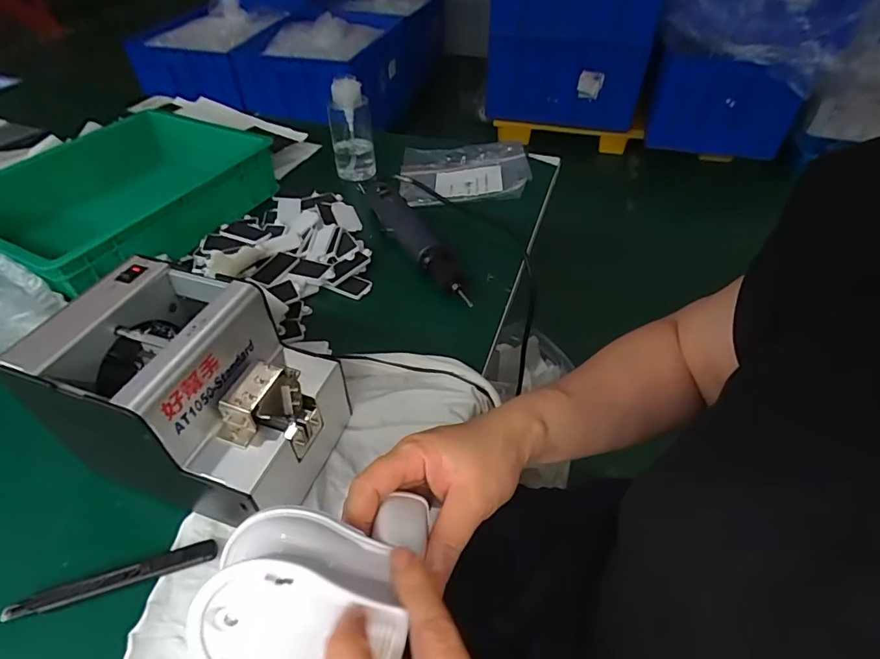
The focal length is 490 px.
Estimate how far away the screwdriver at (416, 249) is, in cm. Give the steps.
Edges: (368, 189), (473, 305)
Actual span parallel to the image plane ≈ 19.6 cm
Span in pixels = √((473 - 368)² + (305 - 189)²) = 156 px
Depth = focal length × actual span / span in pixels = 490 × 19.6 / 156 = 61.6 cm
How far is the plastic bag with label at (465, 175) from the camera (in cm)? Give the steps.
Edges: (400, 182), (531, 174)
Actual span parallel to the image plane ≈ 20.6 cm
Span in pixels = √((531 - 400)² + (182 - 174)²) = 131 px
Depth = focal length × actual span / span in pixels = 490 × 20.6 / 131 = 77.1 cm
